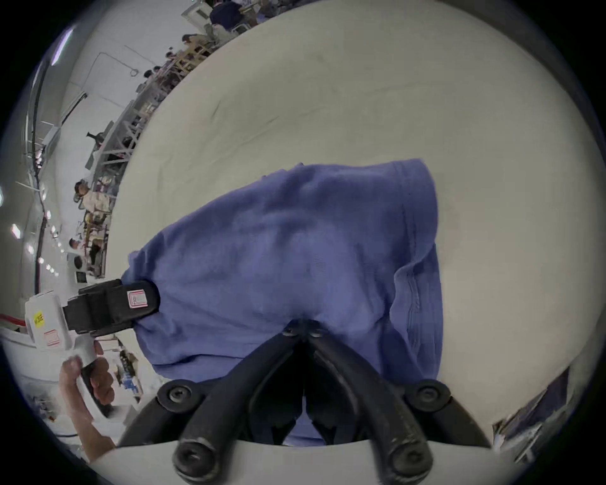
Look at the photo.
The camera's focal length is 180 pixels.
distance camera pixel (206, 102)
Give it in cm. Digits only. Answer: 27.5
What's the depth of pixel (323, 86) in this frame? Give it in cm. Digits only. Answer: 14.6
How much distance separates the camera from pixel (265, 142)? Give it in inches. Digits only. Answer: 6.4
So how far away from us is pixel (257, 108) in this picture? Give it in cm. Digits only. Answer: 18.3
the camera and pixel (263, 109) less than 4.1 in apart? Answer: Nope.
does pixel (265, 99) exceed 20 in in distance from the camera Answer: Nope.
